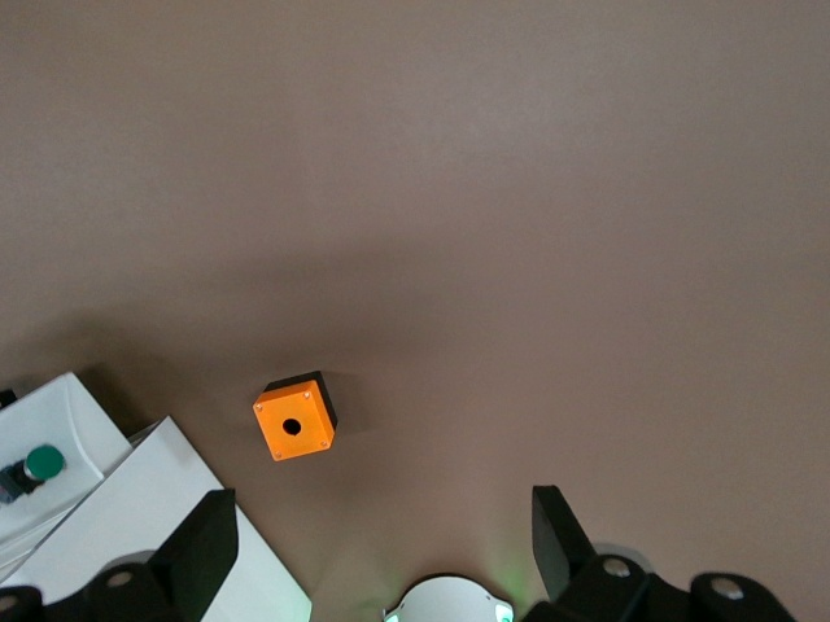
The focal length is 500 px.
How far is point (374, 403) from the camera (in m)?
0.65
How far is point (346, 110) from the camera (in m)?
0.55
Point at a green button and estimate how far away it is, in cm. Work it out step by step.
Pixel: (44, 460)
Edge pixels: (32, 451), (55, 475)
Apparent span = sqrt((55 - 32)**2 + (475 - 451)**2) = 33 px
Actual span ~ 3.5 cm
Depth = focal length * actual span / apparent span = 500 * 3.5 / 33 = 53.0 cm
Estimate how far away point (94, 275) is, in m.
0.60
